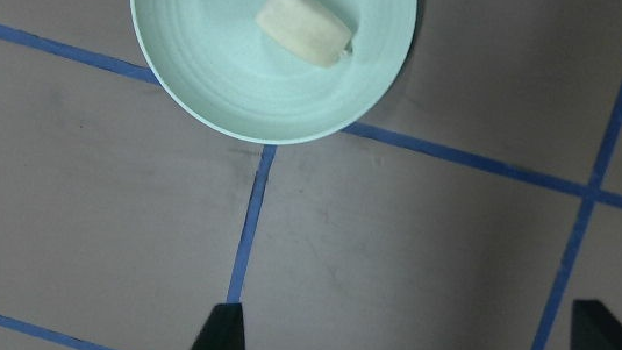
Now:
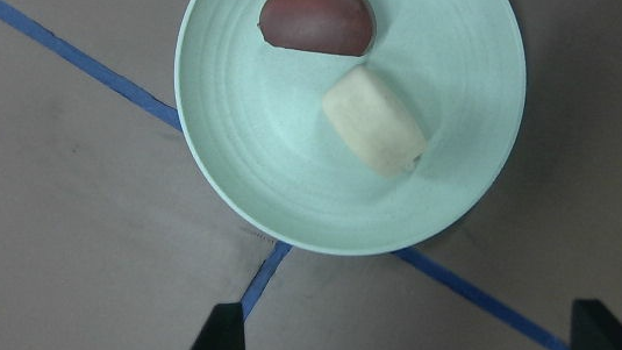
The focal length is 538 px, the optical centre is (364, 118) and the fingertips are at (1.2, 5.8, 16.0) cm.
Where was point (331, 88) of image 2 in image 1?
[264, 11]
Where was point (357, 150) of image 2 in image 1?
[301, 58]
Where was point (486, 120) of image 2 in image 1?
out of view
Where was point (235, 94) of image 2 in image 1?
[191, 40]
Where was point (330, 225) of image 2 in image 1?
[297, 122]
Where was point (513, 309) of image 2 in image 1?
[466, 152]
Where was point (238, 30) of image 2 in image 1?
out of view
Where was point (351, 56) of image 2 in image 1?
out of view
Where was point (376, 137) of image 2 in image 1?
[309, 39]
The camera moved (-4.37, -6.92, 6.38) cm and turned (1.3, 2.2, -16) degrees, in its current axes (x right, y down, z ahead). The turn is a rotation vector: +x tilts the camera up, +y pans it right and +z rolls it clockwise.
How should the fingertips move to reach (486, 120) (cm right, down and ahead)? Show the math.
In image 1: out of view, so can't triangulate
Depth by eye ≈ 31.5 cm
Right of the camera = (x - centre x) * depth / focal length = (486 - 364) * 31.5 / 538 = 7.1 cm
Down from the camera = (y - centre y) * depth / focal length = (120 - 118) * 31.5 / 538 = 0.1 cm
From the fingertips = (right, down, depth) - fingertips = (7.1, 0.1, 31.5) - (1.2, 5.8, 16.0) = (5.9, -5.7, 15.5) cm
Is that point where the fingertips would close? no
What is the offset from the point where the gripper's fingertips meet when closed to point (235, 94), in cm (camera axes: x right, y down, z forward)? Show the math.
In image 1: (191, 40)
Lens distortion: small
With the camera's turn undone = (191, 40) rotated by (-1.3, -2.2, 16) degrees = (196, 4)
Parallax in y = 4 - 94 = -90 px
Pixels from centre = 4 - 118 = -114 px
Depth = (focal length * move down - pixels from centre * move ahead) / parallax = (538 * (-6.92) - (-114) * 6.38) / (-90) = (-3722.96 - (-727.32)) / (-90) = -2995.64 / (-90) = 33.3 cm
Right of the camera = (x - centre x) * depth / focal length = (235 - 364) * 33.3 / 538 = -8.0 cm
Down from the camera = (y - centre y) * depth / focal length = (94 - 118) * 33.3 / 538 = -1.5 cm
From the fingertips = (right, down, depth) - fingertips = (-8.0, -1.5, 33.3) - (1.2, 5.8, 16.0) = (-9.2, -7.3, 17.3) cm
Is that point where the fingertips would close? no
